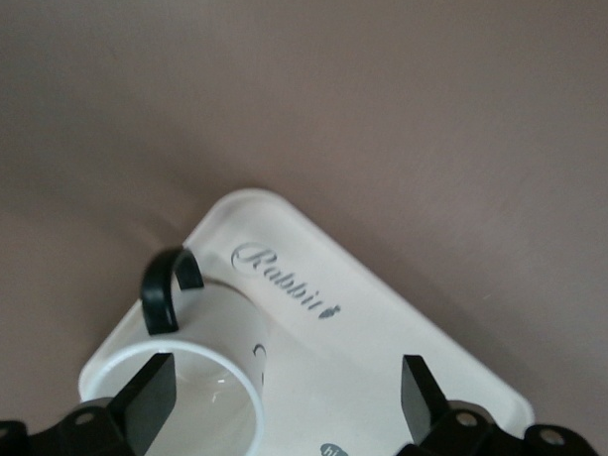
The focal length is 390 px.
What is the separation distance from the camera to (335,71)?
0.239m

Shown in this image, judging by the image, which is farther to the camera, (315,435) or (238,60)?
(315,435)

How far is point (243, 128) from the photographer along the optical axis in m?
0.248

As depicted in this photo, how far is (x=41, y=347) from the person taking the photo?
28.7cm

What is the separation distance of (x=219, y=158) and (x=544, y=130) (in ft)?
0.705

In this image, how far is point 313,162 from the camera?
0.832ft

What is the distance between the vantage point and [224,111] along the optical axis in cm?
24.5

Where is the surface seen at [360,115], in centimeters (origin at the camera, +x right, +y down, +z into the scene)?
(3.6, -7.2, 24.6)

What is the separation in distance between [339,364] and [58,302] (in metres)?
0.210

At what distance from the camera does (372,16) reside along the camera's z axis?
0.758ft

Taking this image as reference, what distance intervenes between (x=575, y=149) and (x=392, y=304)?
163 millimetres

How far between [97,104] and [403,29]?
196 mm

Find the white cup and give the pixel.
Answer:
(211, 381)

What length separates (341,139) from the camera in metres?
0.250

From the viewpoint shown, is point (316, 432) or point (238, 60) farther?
point (316, 432)

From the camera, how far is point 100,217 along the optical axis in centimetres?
26.2

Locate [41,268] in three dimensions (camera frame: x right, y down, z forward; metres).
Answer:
(-0.184, 0.028, 0.271)

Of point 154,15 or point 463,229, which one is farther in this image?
point 463,229

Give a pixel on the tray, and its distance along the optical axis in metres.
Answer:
(370, 335), 0.284 metres
